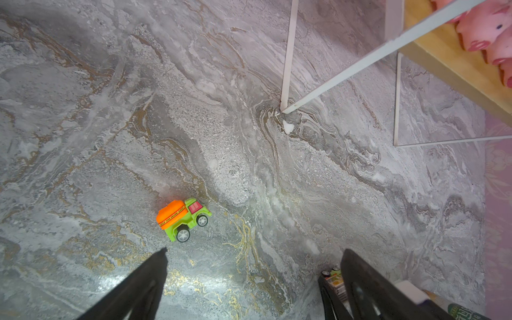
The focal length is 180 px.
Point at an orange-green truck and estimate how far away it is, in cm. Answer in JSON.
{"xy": [180, 216], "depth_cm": 18.6}
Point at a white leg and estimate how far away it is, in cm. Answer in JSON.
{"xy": [379, 54], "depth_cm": 14.0}
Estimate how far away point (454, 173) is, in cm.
48.3
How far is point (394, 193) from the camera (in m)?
0.374
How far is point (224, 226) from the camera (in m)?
0.229
